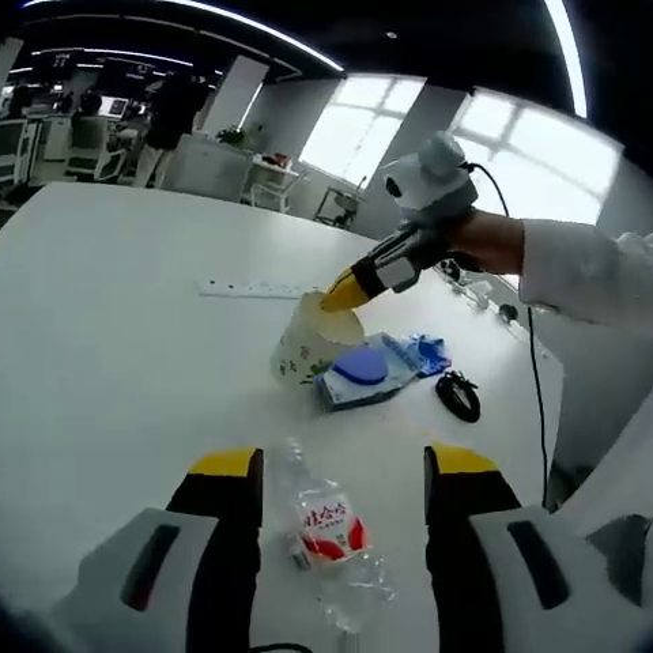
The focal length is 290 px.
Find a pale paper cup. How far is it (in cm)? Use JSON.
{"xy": [305, 351], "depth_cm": 25.6}
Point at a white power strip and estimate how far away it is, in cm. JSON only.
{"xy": [246, 290], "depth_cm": 47.1}
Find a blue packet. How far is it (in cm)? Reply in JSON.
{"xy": [369, 374], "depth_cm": 41.0}
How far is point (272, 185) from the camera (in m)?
2.947
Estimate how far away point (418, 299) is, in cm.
90.8
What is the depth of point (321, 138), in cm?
383.1
